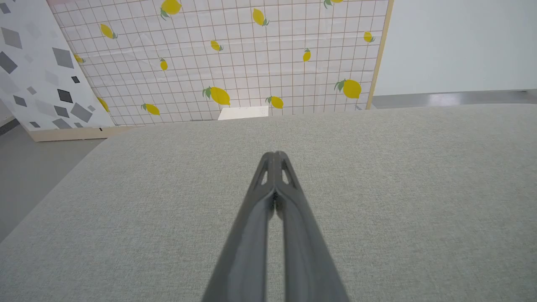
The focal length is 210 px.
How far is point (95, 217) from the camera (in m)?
0.27
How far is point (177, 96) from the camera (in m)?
0.95
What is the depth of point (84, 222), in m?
0.26
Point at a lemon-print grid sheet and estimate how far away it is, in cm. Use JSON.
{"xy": [282, 53], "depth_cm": 82.7}
